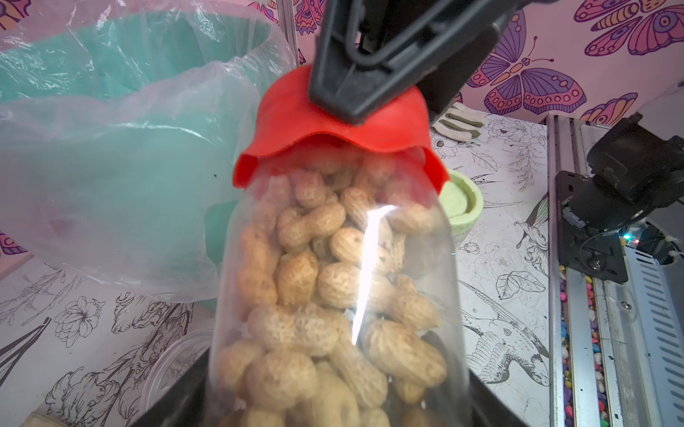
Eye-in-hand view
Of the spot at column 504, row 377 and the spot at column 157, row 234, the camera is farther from the spot at column 504, row 377.
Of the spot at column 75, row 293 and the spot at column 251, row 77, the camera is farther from the spot at column 75, row 293.
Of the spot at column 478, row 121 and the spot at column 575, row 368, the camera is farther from the spot at column 478, row 121.
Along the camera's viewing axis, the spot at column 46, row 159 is 9.5 cm out.
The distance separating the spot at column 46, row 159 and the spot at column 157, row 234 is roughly 5.3 cm.
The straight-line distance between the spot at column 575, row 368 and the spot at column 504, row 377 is 8.2 cm.
